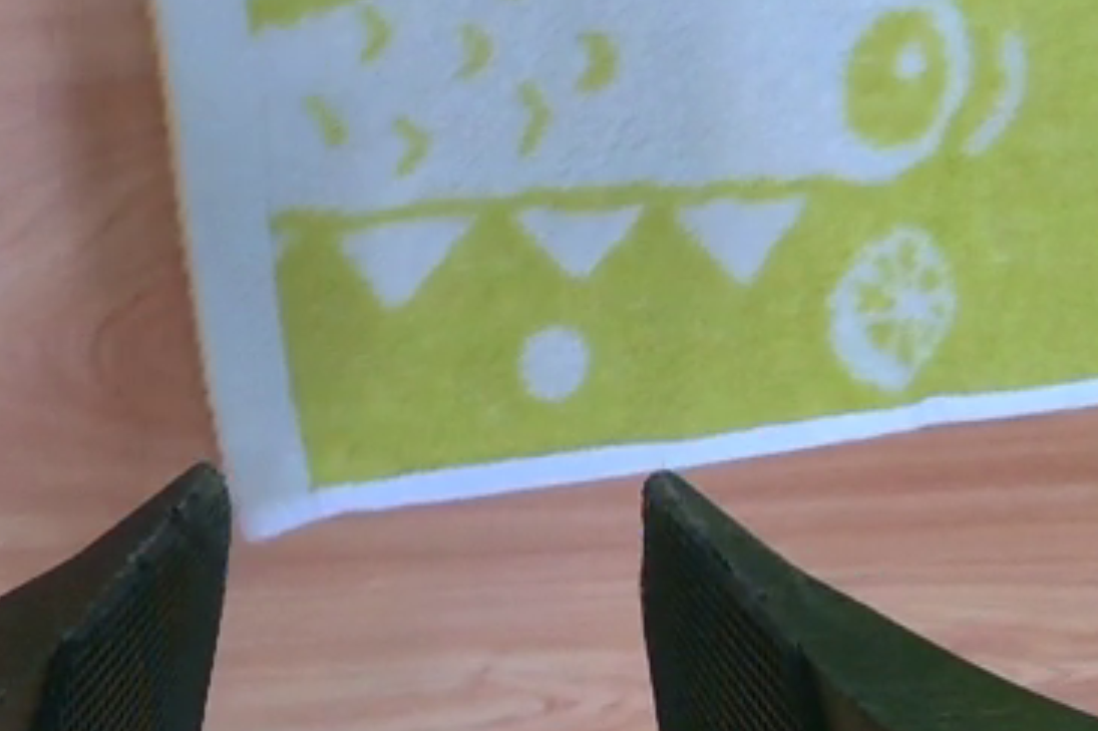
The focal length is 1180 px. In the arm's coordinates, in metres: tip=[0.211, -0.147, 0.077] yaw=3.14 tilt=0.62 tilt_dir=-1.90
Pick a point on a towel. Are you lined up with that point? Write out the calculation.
Towel: at (726, 37)
Where the gripper would land if lowered vertically: (348, 348)
Offset right in the picture ≈ 0.070 m
Offset up in the picture ≈ 0.056 m
Picture right, in the arm's axes = (cos(yaw), sin(yaw)) = (cos(3.14), sin(3.14)) = (-1.000, 0.002)
Picture up, in the arm's axes = (-sin(yaw), cos(yaw)) = (-0.002, -1.000)
Move = offset right × picture right + offset up × picture up = 0.070 × (-1.000, 0.002) + 0.056 × (-0.002, -1.000) = (-0.070, -0.056) m
Goal = tip + move = (0.211, -0.147) + (-0.070, -0.056) = (0.141, -0.203) m
Distance to move = √((-0.070)² + (-0.056)²) = 0.090 m
Lined up (within 0.02 m)? 0.090 ≥ 0.02, so no
